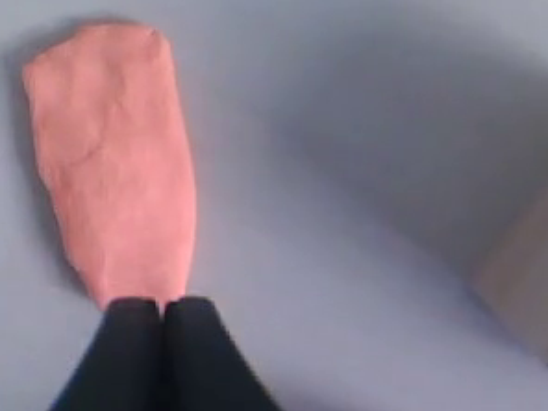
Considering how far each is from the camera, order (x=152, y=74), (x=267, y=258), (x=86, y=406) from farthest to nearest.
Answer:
1. (x=267, y=258)
2. (x=152, y=74)
3. (x=86, y=406)

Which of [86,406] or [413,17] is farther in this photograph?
[413,17]

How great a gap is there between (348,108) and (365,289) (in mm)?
50

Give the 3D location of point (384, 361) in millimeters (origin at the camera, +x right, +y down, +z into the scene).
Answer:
(29, 42, 261)

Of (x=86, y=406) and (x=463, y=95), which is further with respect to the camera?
(x=463, y=95)

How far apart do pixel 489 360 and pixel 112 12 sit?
0.14 meters

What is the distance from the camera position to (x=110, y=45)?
233mm

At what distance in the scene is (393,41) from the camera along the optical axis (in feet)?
0.81

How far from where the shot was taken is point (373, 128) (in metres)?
0.25

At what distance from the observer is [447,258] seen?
25.8cm

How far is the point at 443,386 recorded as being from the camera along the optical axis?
0.26m

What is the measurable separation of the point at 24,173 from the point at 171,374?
160 millimetres

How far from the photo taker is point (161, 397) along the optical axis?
3.89 inches

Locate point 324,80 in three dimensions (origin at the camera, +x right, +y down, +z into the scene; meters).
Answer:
(0.014, -0.034, 0.247)

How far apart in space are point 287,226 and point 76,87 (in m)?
0.07

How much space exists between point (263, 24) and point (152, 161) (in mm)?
48

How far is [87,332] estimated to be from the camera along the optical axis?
25.4cm

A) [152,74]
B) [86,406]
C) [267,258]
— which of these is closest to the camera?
[86,406]

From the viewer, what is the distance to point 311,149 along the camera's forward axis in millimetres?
250

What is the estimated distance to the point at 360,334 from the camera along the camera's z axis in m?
0.26

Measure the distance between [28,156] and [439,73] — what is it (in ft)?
0.37

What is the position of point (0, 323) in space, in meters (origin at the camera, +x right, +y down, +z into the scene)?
(-0.076, 0.033, 0.252)

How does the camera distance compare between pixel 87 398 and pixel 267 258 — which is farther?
pixel 267 258
